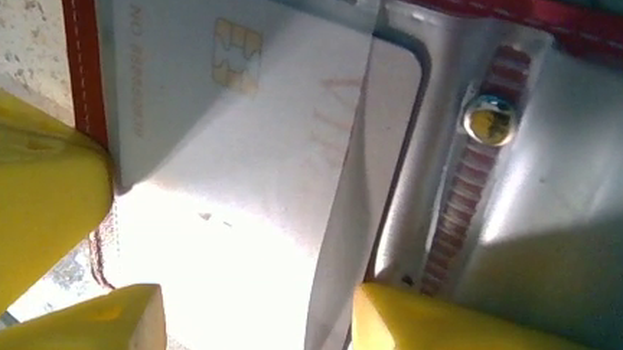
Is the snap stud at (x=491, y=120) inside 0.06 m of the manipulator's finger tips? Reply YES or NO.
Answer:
YES
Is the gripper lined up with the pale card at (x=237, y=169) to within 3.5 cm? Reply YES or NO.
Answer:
YES
